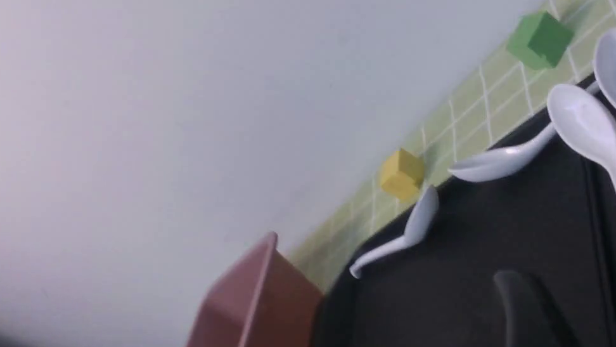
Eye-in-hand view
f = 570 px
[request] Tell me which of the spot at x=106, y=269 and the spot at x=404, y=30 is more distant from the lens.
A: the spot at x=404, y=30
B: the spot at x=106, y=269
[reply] B
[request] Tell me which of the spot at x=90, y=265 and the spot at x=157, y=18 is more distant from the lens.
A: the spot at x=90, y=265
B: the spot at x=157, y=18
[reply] A
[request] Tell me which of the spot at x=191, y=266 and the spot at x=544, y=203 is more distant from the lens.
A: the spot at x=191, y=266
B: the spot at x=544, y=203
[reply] A
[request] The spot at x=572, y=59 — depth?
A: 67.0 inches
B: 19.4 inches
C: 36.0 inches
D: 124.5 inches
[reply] B
